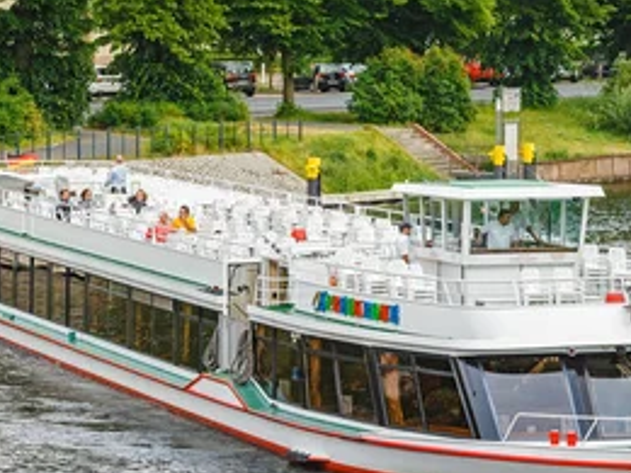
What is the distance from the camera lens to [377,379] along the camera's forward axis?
150ft

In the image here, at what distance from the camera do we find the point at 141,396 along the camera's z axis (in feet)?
179

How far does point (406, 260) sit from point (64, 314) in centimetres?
1402

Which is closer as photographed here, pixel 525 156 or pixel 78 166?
pixel 525 156

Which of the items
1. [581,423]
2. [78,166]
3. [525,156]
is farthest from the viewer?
[78,166]

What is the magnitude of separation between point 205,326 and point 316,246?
356 centimetres

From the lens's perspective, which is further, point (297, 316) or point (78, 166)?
point (78, 166)

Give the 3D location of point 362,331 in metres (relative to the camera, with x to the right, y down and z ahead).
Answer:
(0.93, 1.85, 45.93)

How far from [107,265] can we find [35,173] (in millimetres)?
12628

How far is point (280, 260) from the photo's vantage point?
50.2 m

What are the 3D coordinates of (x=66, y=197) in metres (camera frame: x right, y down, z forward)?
(-6.64, -1.03, 62.79)

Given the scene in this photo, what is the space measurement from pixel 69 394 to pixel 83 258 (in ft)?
16.1

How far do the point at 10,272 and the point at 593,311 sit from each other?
78.2 ft

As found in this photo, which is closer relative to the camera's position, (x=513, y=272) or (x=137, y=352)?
(x=513, y=272)

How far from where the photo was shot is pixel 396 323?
45.4 meters

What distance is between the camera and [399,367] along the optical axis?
45.2 meters

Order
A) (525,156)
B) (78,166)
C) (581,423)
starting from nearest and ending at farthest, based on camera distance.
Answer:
(581,423), (525,156), (78,166)

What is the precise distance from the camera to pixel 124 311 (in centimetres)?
5682

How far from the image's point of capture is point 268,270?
5051cm

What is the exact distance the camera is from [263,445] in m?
48.9

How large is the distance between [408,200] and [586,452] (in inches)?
351

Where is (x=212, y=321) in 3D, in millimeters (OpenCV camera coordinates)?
(-2311, 1904, 52615)

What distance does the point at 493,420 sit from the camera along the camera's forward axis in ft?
142
